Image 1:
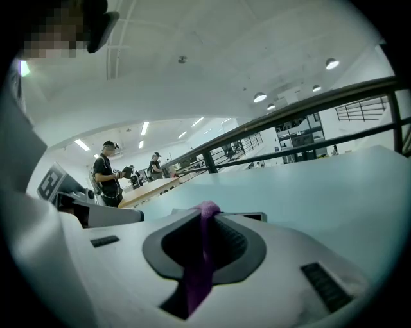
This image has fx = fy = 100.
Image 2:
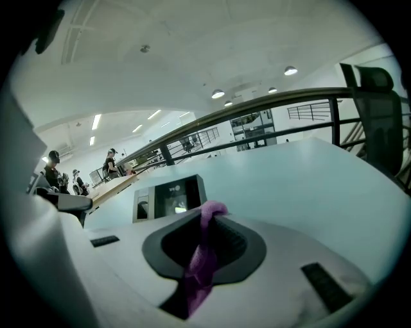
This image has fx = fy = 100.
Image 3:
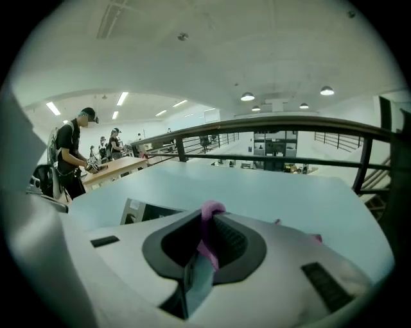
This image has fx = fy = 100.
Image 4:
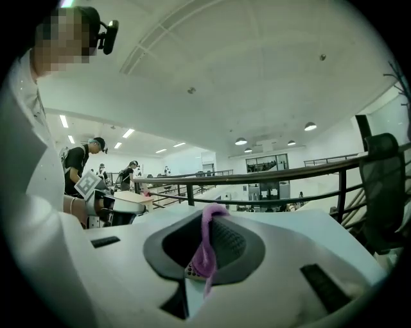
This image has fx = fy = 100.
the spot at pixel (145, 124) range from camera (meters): 2.12
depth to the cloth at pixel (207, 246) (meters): 0.09
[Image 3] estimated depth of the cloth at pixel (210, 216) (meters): 0.09
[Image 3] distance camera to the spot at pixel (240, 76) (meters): 2.95
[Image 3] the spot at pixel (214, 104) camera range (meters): 4.17
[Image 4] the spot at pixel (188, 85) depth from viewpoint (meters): 2.46
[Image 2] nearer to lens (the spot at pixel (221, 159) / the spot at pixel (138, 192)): spot at pixel (138, 192)
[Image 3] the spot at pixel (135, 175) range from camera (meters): 0.59
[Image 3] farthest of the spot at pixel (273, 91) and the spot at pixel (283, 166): spot at pixel (283, 166)
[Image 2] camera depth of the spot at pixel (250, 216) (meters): 0.16
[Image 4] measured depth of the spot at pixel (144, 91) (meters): 1.94
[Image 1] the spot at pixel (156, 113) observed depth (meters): 2.15
